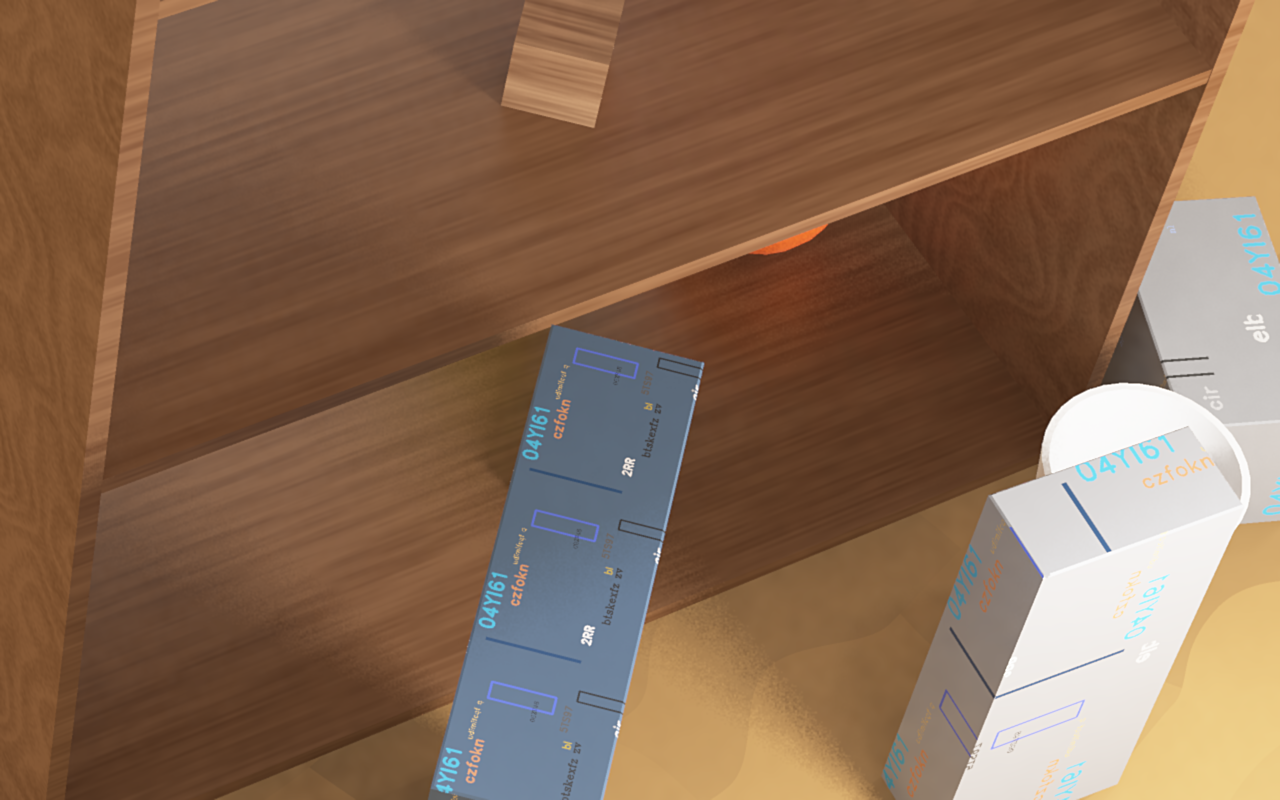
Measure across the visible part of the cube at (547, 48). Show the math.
Actual size ~ 3.4 cm
Endpoints: (515, 41), (608, 63)
Size in pixels = sqrt((608 - 515)**2 + (63 - 41)**2) = 96 px
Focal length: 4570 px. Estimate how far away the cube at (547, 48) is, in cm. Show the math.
Distance from the camera = focal length * actual size / size in pixels = 4570 * 3.4 / 96 = 161.9 cm
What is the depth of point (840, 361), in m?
1.929
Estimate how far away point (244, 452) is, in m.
1.849
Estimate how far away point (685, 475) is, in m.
1.879
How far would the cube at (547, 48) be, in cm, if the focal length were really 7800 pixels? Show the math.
Distance from the camera = focal length * actual size / size in pixels = 7800 * 3.4 / 96 = 276.2 cm
